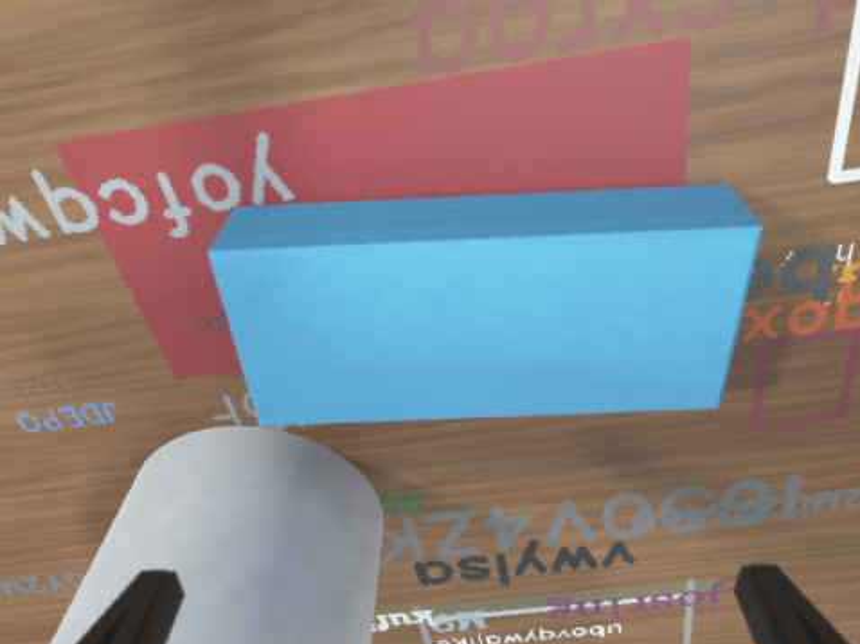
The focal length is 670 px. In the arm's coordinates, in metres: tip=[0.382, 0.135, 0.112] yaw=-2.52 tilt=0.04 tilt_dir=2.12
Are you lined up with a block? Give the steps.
Block: at (486, 303)
Where the gripper would land: (458, 361)
Gap right in the picture ≈ 0.007 m
Gap up in the picture ≈ 0.016 m
Picture right, in the arm's axes = (cos(yaw), sin(yaw)) = (cos(-2.52), sin(-2.52)) = (-0.813, -0.582)
Picture up, in the arm's axes = (-sin(yaw), cos(yaw)) = (0.582, -0.813)
Move = gap right · picture right + gap up · picture up = 0.007 · (-0.813, -0.582) + 0.016 · (0.582, -0.813) = (0.004, -0.017) m
Goal = tip + move = (0.382, 0.135) + (0.004, -0.017) = (0.386, 0.118) m
Distance to move = √(0.004² + (-0.017)²) = 0.017 m
Lined up (within 0.02 m)? 0.017 < 0.02, so yes
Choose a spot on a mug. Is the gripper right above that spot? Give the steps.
Mug: at (245, 563)
Where the gripper would land: (458, 361)
Gap right in the picture ≈ -0.052 m
Gap up in the picture ≈ -0.045 m
Picture right, in the arm's axes = (cos(yaw), sin(yaw)) = (cos(-2.52), sin(-2.52)) = (-0.813, -0.582)
Picture up, in the arm's axes = (-sin(yaw), cos(yaw)) = (0.582, -0.813)
Move = gap right · picture right + gap up · picture up = -0.052 · (-0.813, -0.582) + (-0.045) · (0.582, -0.813) = (0.016, 0.067) m
Goal = tip + move = (0.382, 0.135) + (0.016, 0.067) = (0.398, 0.202) m
Distance to move = √(0.016² + 0.067²) = 0.069 m
Lined up (within 0.02 m)? 0.069 ≥ 0.02, so no
